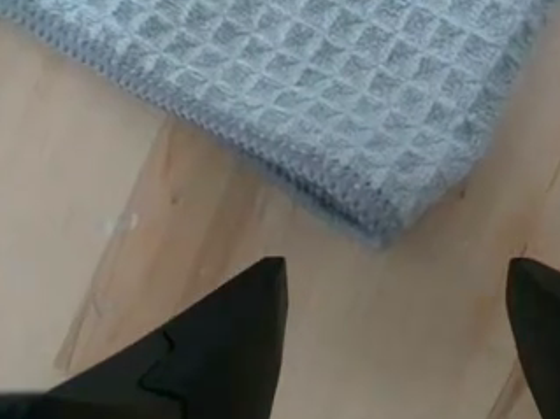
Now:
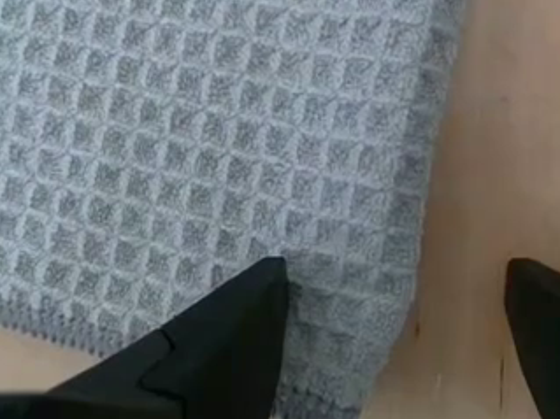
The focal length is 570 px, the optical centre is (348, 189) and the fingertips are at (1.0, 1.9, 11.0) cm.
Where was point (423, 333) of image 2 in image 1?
[467, 198]
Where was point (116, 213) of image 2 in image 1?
out of view
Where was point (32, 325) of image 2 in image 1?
[110, 68]
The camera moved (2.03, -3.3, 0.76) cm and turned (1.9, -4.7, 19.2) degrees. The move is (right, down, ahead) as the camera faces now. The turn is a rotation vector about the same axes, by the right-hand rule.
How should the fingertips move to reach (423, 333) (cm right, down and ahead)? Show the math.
Match in image 1: (467, 198)
Lens distortion: small
With the camera's turn undone = (467, 198) rotated by (-1.9, 4.7, -19.2) degrees = (515, 169)
Disparity in y = 169 - 333 = -164 px
Pixels from centre = 169 - 189 = -20 px
Depth = (focal length × move down - pixels from centre × move ahead) / disparity = (570 × (-3.3) - (-20) × 0.76) / (-164) = (-1881 - (-15.2)) / (-164) = -1865.8 / (-164) = 11.4 cm
Right of the camera = (x - centre x) × depth / focal length = (423 - 348) × 11.4 / 570 = 1.5 cm
Down from the camera = (y - centre y) × depth / focal length = (333 - 189) × 11.4 / 570 = 2.9 cm
Offset = (right, down, depth) - fingertips = (1.5, 2.9, 11.4) - (1.0, 1.9, 11.0) = (0.5, 1.0, 0.4) cm
Between the fingers? maybe
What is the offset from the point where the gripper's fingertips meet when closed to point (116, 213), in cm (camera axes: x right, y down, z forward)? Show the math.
Match in image 1: out of view, so can't triangulate
Depth ≈ 11.4 cm
Right of the camera = (x - centre x) × depth / focal length = (116 - 348) × 11.4 / 570 = -4.6 cm
Down from the camera = (y - centre y) × depth / focal length = (213 - 189) × 11.4 / 570 = 0.5 cm
Offset = (right, down, depth) - fingertips = (-4.6, 0.5, 11.4) - (1.0, 1.9, 11.0) = (-5.6, -1.4, 0.4) cm
Between the fingers? no
